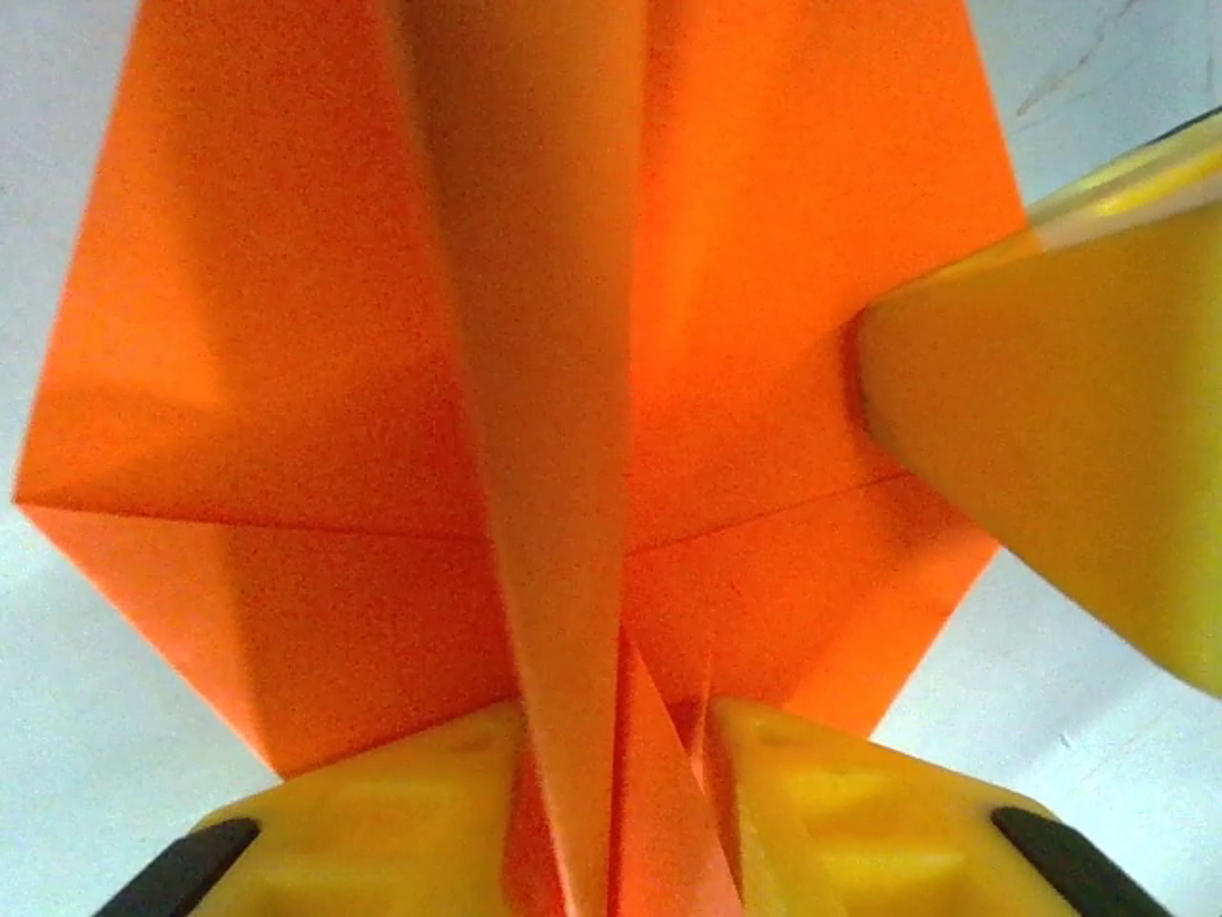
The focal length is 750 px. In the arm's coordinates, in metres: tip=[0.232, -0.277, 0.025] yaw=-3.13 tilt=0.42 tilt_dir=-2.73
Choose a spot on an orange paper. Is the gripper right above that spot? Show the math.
Orange paper: at (447, 377)
Going straight down, the gripper lands at: (624, 737)
Gap right in the image ≈ -0.017 m
Gap up in the image ≈ 0.046 m
Image right, in the arm's axes = (cos(yaw), sin(yaw)) = (cos(-3.13), sin(-3.13)) = (-1.000, -0.012)
Image up, in the arm's axes = (-sin(yaw), cos(yaw)) = (0.012, -1.000)
Move = gap right × image right + gap up × image up = -0.017 × (-1.000, -0.012) + 0.046 × (0.012, -1.000) = (0.018, -0.046) m
Target = tip + move = (0.232, -0.277) + (0.018, -0.046) = (0.250, -0.323) m
Length of the move = √(0.018² + (-0.046)²) = 0.049 m
Lined up (within 0.02 m)? 0.049 ≥ 0.02, so no
